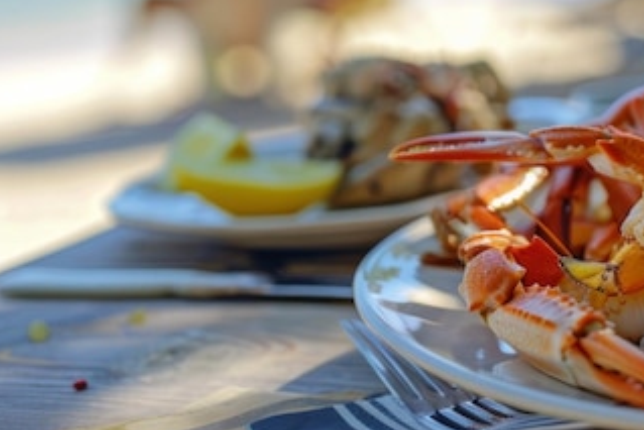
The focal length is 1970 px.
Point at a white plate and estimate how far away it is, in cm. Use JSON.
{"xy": [259, 229], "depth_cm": 77.5}
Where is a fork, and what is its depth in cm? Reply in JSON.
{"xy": [451, 400], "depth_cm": 62.0}
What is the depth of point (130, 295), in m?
0.774
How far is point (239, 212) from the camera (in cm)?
79.8
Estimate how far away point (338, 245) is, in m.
0.795
